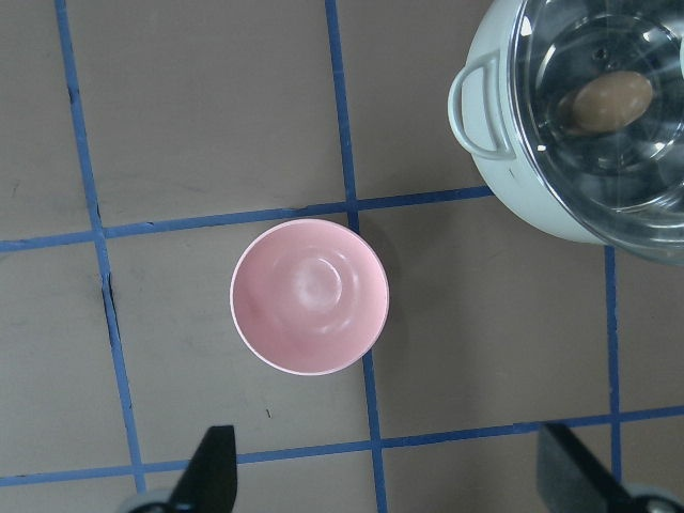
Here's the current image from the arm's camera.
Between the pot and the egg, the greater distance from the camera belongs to the egg.
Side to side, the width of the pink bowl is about 13.4 centimeters.
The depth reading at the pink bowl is 46.1 centimeters.
